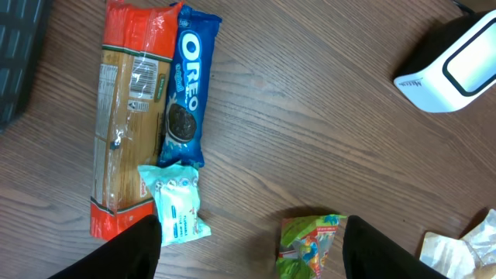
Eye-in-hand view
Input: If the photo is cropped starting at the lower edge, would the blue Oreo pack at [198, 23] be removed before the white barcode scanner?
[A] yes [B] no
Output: B
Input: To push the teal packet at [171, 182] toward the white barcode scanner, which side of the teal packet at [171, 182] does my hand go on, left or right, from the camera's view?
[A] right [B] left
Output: B
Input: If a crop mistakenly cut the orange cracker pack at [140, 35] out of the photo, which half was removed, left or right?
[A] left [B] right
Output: A
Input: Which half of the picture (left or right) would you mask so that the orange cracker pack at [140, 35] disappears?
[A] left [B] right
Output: A
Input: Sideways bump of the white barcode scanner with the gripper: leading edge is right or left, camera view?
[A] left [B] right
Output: B
